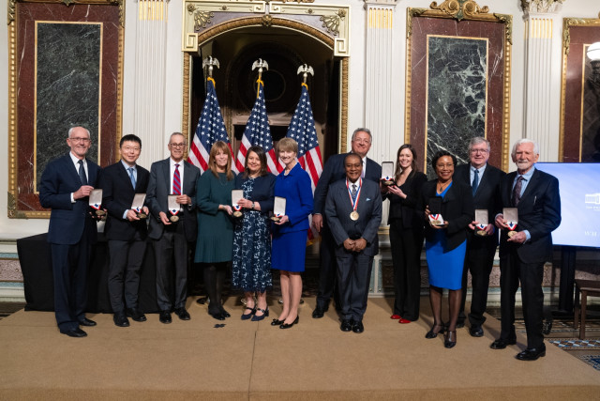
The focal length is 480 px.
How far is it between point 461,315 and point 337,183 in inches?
70.3

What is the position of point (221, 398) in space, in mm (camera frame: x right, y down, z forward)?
(-489, 1237, 2975)

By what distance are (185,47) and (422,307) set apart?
13.8 ft

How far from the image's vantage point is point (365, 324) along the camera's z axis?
4574mm

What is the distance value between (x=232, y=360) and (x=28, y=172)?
395 centimetres

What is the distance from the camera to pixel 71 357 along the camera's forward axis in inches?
140

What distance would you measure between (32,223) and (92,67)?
6.73 ft

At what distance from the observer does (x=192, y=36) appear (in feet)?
19.3

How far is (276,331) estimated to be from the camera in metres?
4.25

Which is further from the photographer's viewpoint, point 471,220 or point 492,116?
point 492,116

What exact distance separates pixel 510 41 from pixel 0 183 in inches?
263

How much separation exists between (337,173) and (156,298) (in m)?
2.23

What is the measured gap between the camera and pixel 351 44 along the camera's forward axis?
19.8ft

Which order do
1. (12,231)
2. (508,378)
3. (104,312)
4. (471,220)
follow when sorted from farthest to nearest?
(12,231) → (104,312) → (471,220) → (508,378)

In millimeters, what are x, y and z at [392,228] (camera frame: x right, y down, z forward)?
(933, 284, 4809)

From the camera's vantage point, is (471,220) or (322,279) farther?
(322,279)

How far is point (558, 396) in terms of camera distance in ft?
10.4

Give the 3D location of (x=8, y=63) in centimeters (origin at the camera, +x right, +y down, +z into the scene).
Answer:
(-353, -166, 576)

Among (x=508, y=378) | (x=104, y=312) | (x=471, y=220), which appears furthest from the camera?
(x=104, y=312)

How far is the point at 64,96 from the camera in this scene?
5.82m

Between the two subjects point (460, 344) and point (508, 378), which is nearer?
point (508, 378)

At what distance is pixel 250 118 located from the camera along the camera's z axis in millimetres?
6090

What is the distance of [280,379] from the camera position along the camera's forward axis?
10.5ft
